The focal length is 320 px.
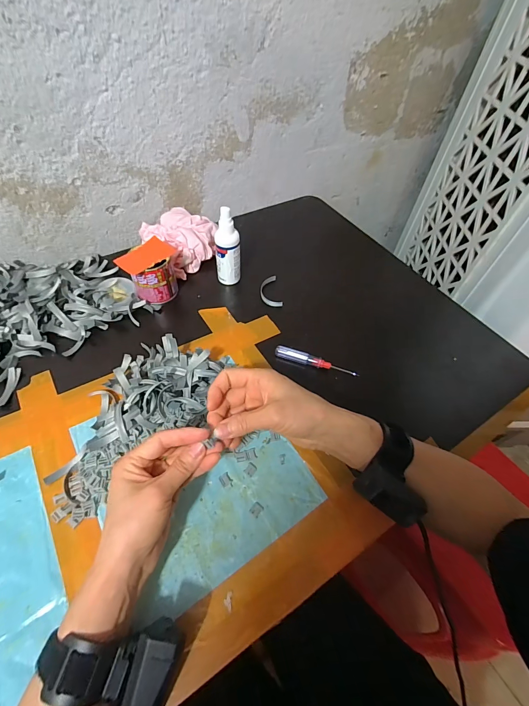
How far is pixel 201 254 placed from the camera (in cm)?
55.6

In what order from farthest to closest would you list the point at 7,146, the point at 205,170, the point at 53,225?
the point at 205,170
the point at 53,225
the point at 7,146

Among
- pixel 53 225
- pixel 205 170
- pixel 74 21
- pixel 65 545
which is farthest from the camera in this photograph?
pixel 205 170

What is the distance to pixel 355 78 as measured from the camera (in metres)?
0.612

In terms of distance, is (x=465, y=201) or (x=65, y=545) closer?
(x=65, y=545)

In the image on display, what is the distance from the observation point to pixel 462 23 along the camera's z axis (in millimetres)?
648

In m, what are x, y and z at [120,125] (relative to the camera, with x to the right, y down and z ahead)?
(-0.211, -0.333, 0.464)

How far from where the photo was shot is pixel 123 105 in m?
0.449

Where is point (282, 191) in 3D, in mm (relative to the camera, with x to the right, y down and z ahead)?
(39, -356, 701)

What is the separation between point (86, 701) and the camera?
0.713ft

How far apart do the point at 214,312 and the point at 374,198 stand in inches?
26.05

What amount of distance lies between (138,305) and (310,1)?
532mm

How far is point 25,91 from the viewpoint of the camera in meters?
0.388

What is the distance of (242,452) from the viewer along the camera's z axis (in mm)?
380

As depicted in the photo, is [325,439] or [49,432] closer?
[325,439]

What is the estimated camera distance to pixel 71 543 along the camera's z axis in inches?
12.45

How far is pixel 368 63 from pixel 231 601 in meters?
0.870

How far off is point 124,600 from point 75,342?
0.343 meters

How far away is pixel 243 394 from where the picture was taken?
0.342m

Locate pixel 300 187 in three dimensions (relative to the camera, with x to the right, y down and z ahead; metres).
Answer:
(0.083, -0.377, 0.723)

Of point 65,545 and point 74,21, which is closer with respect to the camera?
point 65,545

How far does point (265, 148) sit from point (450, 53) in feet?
1.586

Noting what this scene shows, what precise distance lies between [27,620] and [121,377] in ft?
0.802
